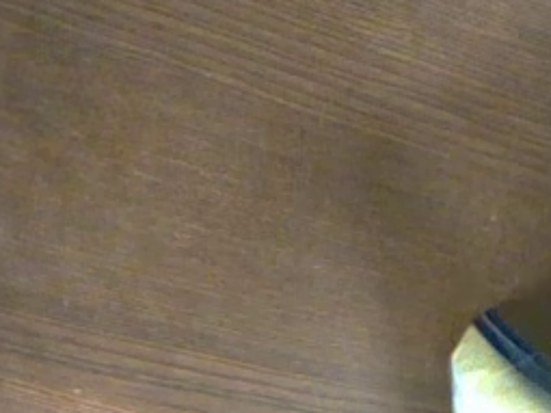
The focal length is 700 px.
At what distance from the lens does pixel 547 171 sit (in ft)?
1.259

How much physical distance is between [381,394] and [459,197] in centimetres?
11.6

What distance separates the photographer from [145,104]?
37.7 cm

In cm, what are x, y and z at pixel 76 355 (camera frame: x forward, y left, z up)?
(37.3, 10.5, -7.9)

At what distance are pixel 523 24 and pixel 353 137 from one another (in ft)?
0.374

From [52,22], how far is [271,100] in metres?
0.120

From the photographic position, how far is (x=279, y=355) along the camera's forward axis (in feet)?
1.235

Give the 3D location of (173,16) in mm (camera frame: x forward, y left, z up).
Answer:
(379, 53, 100)

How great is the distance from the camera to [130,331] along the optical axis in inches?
14.73

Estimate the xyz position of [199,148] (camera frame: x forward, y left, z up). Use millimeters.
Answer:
(377, 39, 30)

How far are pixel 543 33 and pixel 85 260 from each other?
0.278 meters

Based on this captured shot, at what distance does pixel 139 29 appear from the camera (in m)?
0.378

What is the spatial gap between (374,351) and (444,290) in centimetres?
5.1

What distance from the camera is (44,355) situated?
14.66 inches

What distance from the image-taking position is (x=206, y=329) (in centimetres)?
37.5

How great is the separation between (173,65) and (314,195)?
0.101 m

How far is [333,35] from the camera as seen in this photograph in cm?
38.1

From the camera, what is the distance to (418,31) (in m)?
0.383
